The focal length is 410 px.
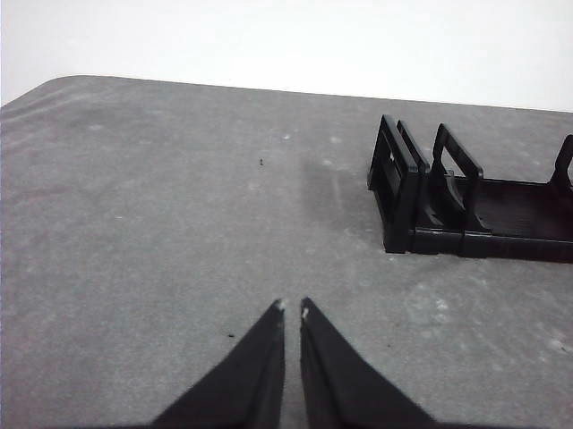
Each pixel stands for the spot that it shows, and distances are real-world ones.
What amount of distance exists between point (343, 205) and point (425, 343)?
0.557 ft

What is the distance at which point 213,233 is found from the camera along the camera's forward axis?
0.346 meters

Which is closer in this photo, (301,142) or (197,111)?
(301,142)

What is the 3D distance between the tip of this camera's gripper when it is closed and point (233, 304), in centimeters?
16.6

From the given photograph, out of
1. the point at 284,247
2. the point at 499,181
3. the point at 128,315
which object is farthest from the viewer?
the point at 499,181

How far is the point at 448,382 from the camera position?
24.1cm

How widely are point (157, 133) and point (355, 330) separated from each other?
370 mm

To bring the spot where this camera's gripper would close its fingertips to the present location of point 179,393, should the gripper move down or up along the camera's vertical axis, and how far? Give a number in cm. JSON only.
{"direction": "down", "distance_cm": 6.8}

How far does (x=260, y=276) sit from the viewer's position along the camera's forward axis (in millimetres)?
305

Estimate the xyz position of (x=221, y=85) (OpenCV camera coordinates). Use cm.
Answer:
(-12.5, -22.6, 70.6)

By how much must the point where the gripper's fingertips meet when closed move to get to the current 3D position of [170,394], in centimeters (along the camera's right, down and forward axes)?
(-6.8, 6.8, 9.9)

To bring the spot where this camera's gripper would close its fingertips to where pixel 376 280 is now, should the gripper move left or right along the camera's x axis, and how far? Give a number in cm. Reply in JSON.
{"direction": "right", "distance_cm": 6.3}

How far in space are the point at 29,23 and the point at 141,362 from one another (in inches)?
26.28

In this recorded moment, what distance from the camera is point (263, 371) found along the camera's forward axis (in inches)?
3.30

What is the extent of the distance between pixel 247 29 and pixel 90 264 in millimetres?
495

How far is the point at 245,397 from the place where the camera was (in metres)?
0.074

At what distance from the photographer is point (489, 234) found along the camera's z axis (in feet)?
1.109

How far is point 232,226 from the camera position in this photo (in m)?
0.356

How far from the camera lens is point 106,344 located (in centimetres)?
24.6

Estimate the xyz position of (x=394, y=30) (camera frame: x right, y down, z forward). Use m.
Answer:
(0.162, -0.297, 0.657)

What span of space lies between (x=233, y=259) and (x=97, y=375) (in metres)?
0.124

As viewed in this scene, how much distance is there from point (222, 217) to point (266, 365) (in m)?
0.288

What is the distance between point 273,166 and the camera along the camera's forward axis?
460 millimetres

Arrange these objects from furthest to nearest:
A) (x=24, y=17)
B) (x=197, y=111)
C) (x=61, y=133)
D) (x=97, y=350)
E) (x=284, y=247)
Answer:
(x=24, y=17)
(x=197, y=111)
(x=61, y=133)
(x=284, y=247)
(x=97, y=350)

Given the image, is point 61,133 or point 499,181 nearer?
point 499,181

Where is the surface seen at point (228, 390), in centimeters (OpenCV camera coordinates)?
(-1.2, 3.3, 7.7)

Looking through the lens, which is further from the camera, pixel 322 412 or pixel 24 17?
pixel 24 17
